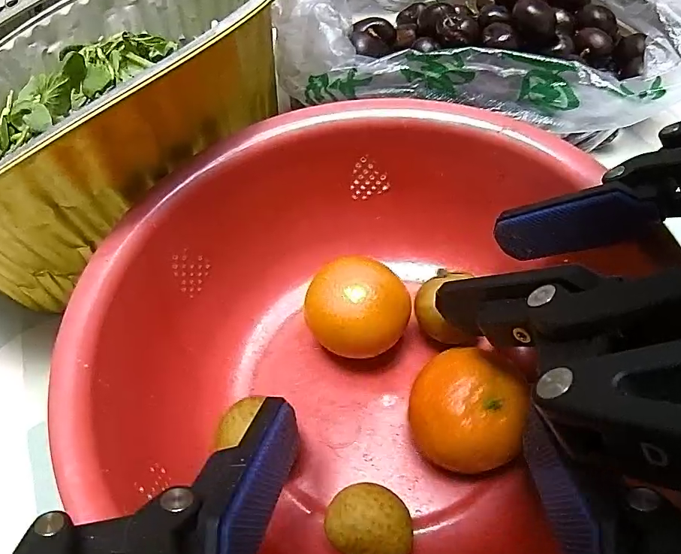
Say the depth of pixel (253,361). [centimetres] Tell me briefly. Pixel (253,361) appears at a camera distance of 17.3 cm.
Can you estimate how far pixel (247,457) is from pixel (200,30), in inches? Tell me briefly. As the crow flies, pixel (200,30) to pixel (247,457) is 11.2 in.
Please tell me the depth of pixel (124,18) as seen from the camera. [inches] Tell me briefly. Pixel (124,18) lies at roughly 10.8 in from the camera.
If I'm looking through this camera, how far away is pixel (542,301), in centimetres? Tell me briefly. From where the picture was taken, pixel (542,301) is about 9.4 cm away.
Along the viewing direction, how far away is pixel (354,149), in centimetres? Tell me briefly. The camera is separated from pixel (354,149) by 17.7 cm.
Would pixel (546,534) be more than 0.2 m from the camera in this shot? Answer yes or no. no
